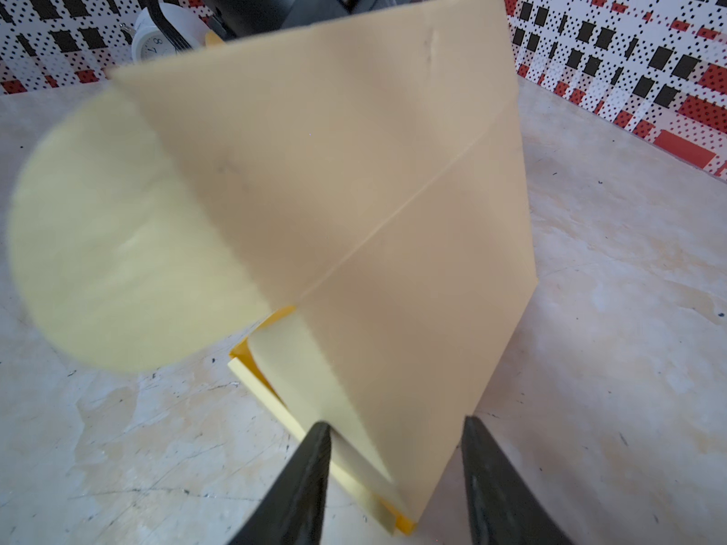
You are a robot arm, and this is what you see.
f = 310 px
In camera coordinates, the surface at (657, 131) has a depth of 38.7 centimetres.
The distance between the camera and the surface at (342, 221) comes out to 7.7 centimetres.
Measured in 3D, the distance from the surface at (342, 221) to the surface at (472, 281) is 7.8 centimetres.
